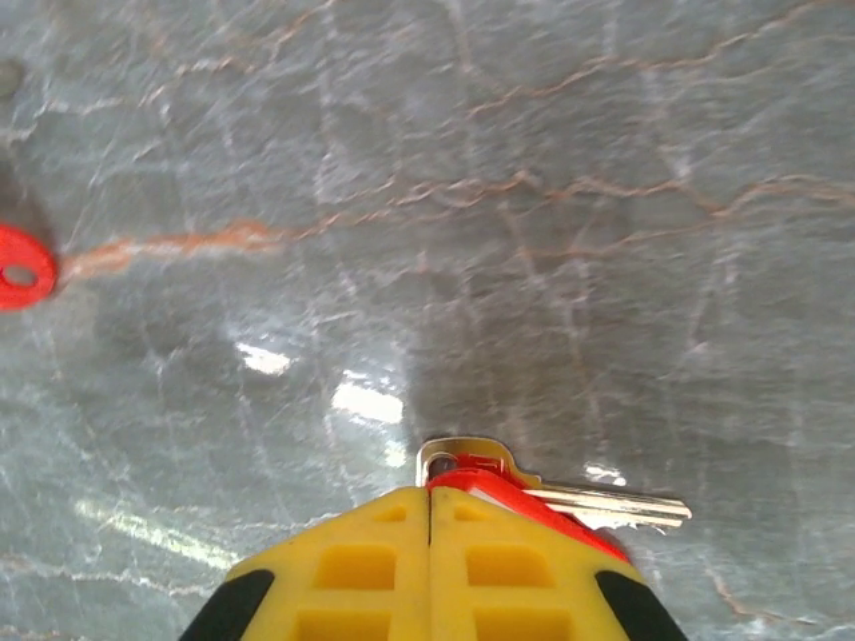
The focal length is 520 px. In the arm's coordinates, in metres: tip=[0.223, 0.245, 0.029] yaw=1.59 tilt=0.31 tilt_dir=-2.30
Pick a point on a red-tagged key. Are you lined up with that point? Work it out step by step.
Red-tagged key: pixel (588, 502)
Spot straight below the gripper: (450, 472)
Gap right in the picture ≈ 0.027 m
Gap up in the picture ≈ -0.004 m
Picture right, in the arm's axes = (cos(yaw), sin(yaw)) = (cos(1.59), sin(1.59)) = (-0.019, 1.000)
Picture up, in the arm's axes = (-sin(yaw), cos(yaw)) = (-1.000, -0.019)
Move = gap right × picture right + gap up × picture up = 0.027 × (-0.019, 1.000) + (-0.004) × (-1.000, -0.019) = (0.003, 0.027) m
New position = tip + move = (0.223, 0.245) + (0.003, 0.027) = (0.226, 0.272) m
Distance to move = √(0.003² + 0.027²) = 0.027 m
Lined up (within 0.02 m)? 0.027 ≥ 0.02, so no
